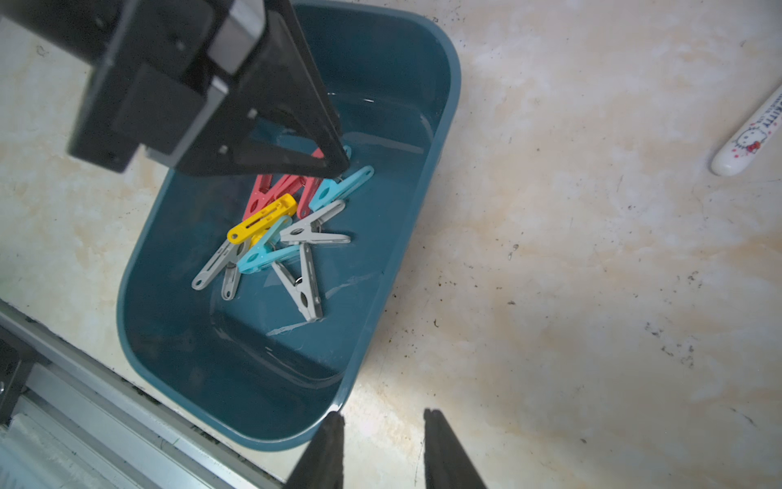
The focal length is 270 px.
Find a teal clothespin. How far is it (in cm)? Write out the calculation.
Position in the image: (332, 190)
Edges: (312, 198), (373, 169)
Apparent span = sqrt((373 - 312)^2 + (198 - 169)^2) = 68 px
Real span ≈ 5.3 cm
Depth = focal length * real span / apparent span = 270 * 5.3 / 68 = 21.0 cm
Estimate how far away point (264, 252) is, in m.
0.218
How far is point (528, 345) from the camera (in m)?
0.176
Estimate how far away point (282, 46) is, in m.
0.088
